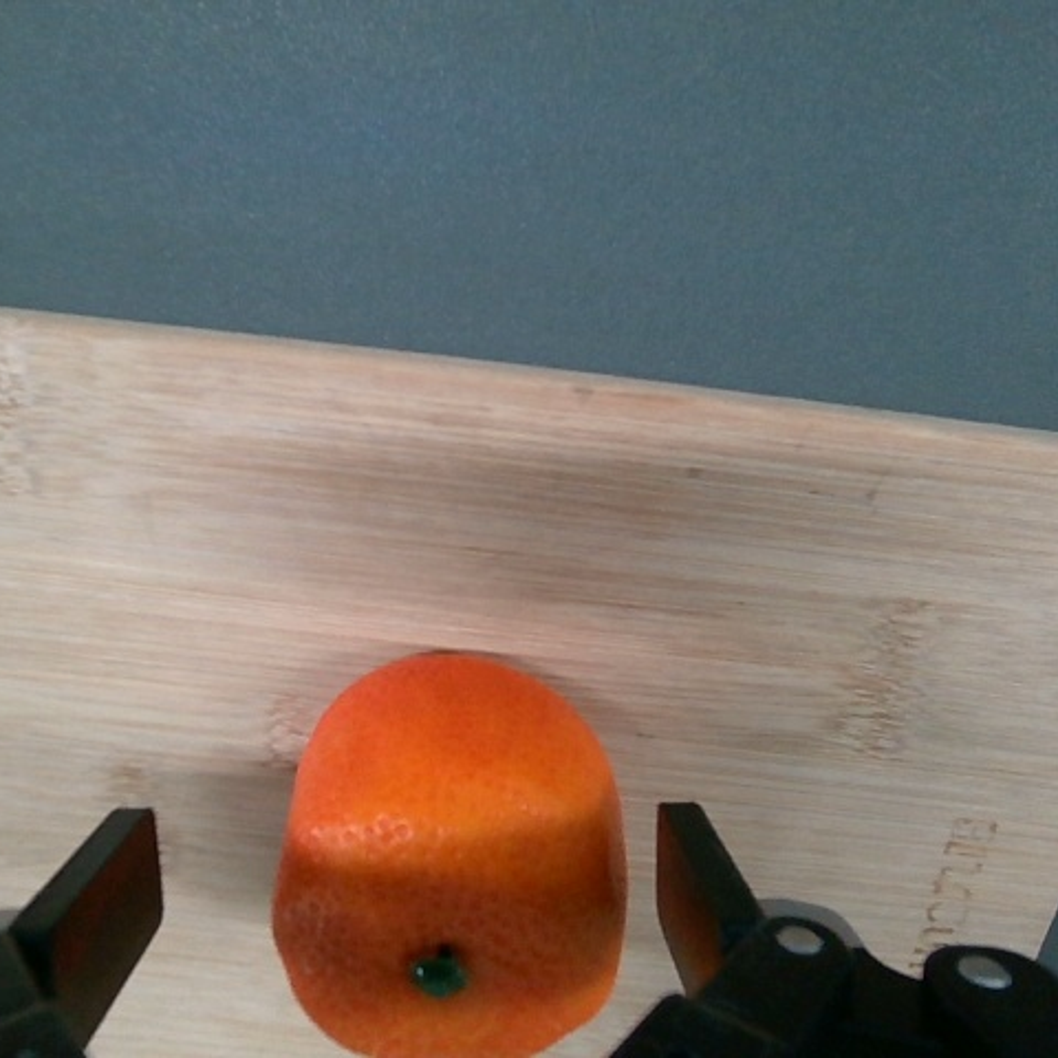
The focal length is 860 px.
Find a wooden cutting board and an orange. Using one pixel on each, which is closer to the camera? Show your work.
Wooden cutting board: at (78, 563), depth ~ 17.4 cm
Orange: at (450, 893), depth ~ 13.3 cm
Depths: 13.3 < 17.4
Closer to the camera: orange
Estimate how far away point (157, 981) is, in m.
0.208
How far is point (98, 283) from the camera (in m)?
0.171
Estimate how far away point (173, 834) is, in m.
0.195
